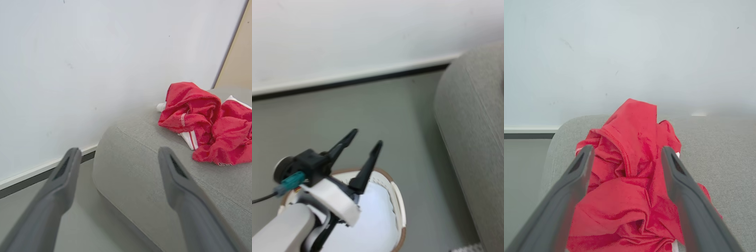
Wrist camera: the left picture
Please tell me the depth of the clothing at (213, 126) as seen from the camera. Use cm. Maybe 44.7 centimeters.
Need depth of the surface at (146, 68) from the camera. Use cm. Around 90.7 centimeters.
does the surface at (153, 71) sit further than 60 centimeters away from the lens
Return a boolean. True
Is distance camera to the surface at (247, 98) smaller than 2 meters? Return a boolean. True
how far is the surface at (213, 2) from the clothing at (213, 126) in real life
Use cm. About 95.9 centimeters, straight-line.
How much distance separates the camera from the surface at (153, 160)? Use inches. Maybe 18.0 inches.
